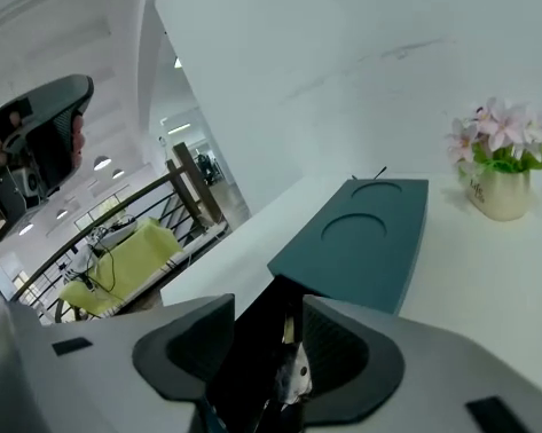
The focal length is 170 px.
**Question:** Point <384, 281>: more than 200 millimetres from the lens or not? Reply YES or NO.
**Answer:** NO.

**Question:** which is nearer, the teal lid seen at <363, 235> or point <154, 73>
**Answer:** The teal lid seen at <363, 235> is nearer.

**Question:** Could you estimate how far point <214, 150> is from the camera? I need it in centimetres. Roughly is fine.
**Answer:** I'd estimate 493 centimetres.

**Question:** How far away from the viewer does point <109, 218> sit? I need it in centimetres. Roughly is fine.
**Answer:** Approximately 140 centimetres.

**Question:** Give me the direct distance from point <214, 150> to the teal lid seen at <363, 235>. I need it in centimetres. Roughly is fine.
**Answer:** Straight line: 547 centimetres.

